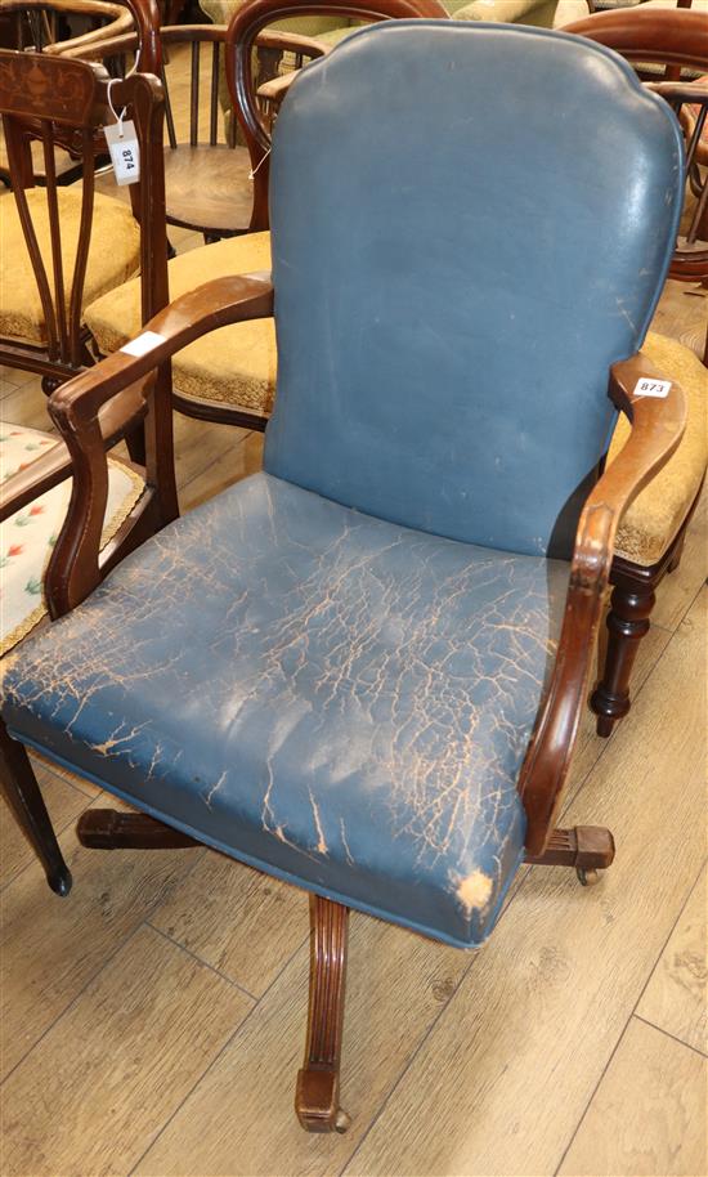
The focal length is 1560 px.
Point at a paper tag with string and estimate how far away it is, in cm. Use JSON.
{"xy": [122, 146], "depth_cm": 151.1}
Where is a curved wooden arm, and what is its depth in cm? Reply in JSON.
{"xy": [592, 583], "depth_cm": 118.8}
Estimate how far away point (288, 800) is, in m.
1.259
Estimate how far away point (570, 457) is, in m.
1.425
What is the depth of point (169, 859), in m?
1.665
